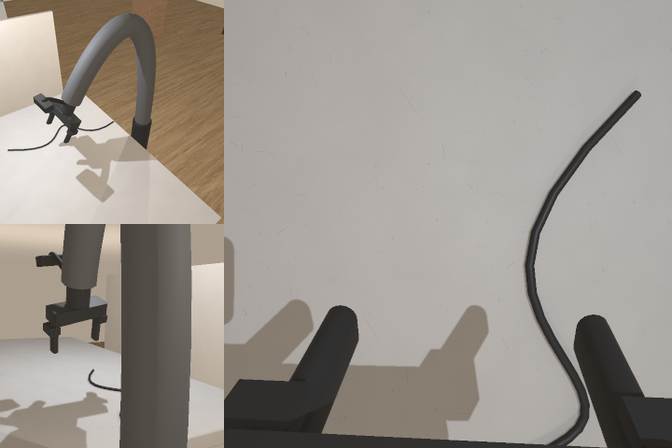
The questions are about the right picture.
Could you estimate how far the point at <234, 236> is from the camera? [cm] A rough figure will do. 27 cm
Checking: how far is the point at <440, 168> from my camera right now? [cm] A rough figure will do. 29 cm
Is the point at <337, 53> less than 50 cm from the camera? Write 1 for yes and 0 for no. 1
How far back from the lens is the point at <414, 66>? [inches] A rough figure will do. 11 in
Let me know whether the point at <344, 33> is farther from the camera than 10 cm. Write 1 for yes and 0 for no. 1
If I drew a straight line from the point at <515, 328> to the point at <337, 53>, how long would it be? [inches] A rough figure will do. 9 in
